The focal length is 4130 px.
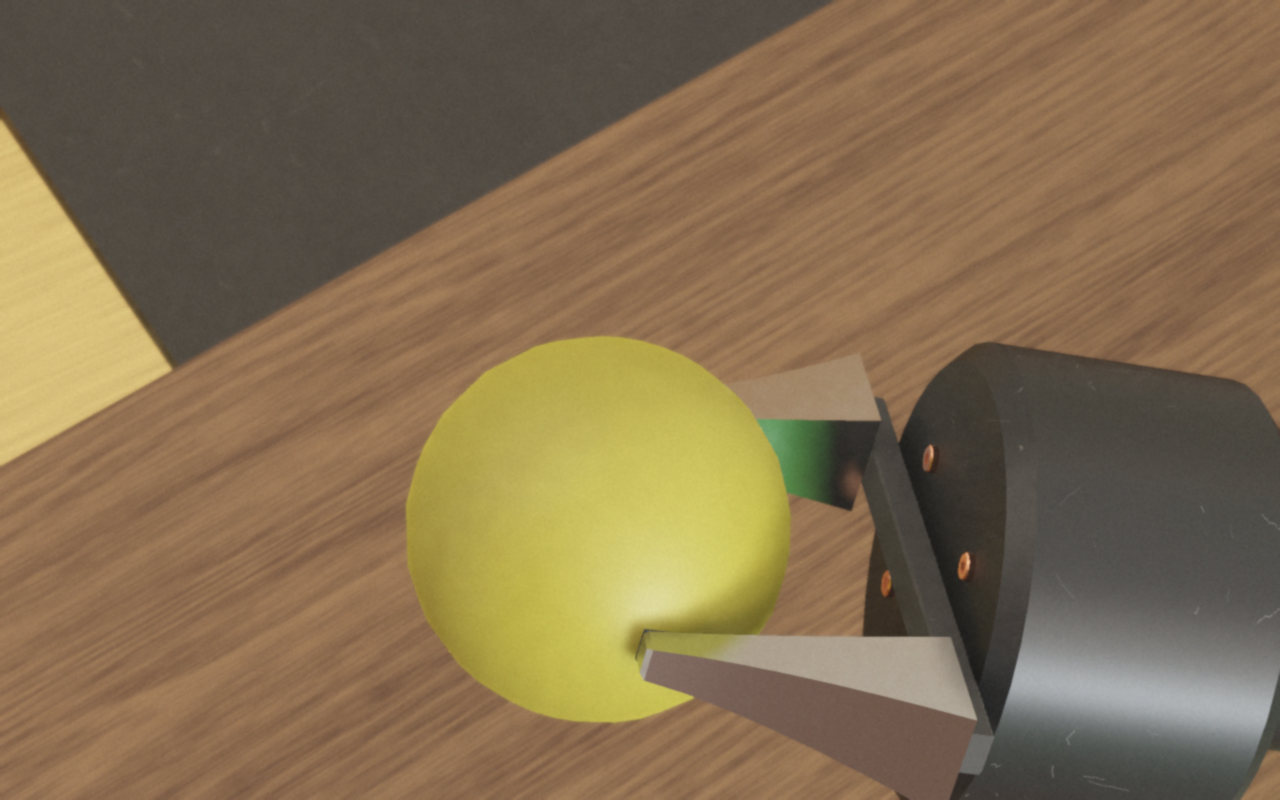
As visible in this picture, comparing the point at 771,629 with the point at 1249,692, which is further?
the point at 771,629

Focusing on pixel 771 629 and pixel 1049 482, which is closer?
pixel 1049 482

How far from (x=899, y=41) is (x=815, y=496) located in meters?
0.379

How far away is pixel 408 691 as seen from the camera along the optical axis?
981 millimetres

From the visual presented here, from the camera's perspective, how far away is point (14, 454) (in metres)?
1.526

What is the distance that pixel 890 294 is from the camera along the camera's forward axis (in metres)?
1.074

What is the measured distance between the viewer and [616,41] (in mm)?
2273

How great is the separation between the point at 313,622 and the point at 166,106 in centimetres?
122.5

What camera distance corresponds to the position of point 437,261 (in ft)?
3.428

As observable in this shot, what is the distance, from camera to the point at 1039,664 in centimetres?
69.1

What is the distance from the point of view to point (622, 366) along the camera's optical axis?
2.289 ft

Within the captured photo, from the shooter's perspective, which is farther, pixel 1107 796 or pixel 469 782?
pixel 469 782

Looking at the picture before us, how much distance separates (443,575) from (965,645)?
3.54 inches

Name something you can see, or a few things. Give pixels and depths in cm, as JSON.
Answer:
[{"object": "ball", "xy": [593, 523], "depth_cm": 68.2}]

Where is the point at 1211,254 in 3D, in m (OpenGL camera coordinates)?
(0.153, 0.039, -1.106)

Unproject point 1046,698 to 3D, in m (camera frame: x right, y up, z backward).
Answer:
(0.068, -0.050, -0.694)

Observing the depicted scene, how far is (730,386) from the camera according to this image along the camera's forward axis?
2.482 feet

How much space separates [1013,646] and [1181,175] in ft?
1.467
